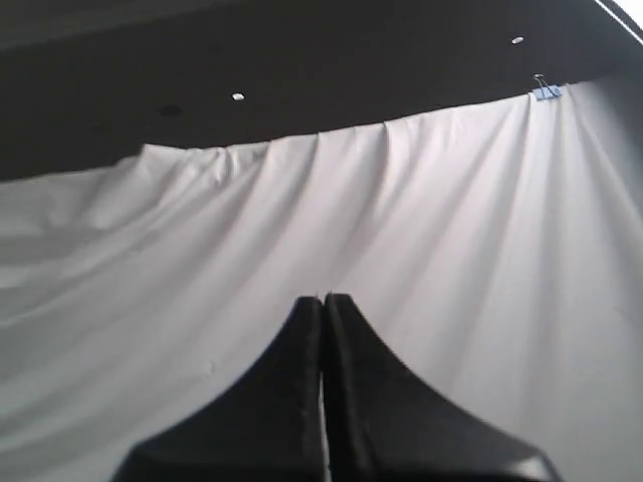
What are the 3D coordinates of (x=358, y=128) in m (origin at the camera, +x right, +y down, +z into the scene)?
(0.085, -0.200, 1.092)

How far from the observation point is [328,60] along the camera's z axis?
12.735 feet

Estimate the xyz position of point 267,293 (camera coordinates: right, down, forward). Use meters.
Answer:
(-0.099, 0.143, 0.940)

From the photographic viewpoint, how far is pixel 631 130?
100.3 cm

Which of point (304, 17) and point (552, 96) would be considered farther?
point (304, 17)

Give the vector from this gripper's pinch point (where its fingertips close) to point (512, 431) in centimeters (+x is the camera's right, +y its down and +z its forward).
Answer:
(32.0, 32.3, 71.3)

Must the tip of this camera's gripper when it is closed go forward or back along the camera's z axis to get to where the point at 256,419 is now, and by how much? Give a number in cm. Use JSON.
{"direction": "back", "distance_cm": 5.5}

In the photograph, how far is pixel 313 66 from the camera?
3919mm

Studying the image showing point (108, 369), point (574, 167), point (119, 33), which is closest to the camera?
point (108, 369)

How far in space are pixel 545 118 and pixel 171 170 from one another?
79.7 cm

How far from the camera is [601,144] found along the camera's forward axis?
3.291 ft

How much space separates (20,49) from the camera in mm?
3419

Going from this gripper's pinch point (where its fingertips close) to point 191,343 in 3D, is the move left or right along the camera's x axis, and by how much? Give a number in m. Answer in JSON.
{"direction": "left", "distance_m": 0.232}

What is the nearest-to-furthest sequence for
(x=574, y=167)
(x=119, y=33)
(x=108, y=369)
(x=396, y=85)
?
(x=108, y=369)
(x=574, y=167)
(x=119, y=33)
(x=396, y=85)

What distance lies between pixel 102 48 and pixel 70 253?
3033mm

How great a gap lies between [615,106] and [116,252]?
3.439 ft

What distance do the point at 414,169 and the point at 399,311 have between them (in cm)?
30.0

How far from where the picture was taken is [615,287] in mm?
860

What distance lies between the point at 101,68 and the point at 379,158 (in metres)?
3.237

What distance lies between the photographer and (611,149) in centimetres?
99.5

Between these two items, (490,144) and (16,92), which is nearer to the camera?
(490,144)

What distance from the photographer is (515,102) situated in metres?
1.078

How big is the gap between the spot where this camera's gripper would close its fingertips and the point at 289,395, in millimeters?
48

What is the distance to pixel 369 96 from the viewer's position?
4.044 metres

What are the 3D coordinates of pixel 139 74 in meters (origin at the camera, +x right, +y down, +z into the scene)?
(-1.349, -1.074, 3.721)

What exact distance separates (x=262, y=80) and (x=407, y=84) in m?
1.146
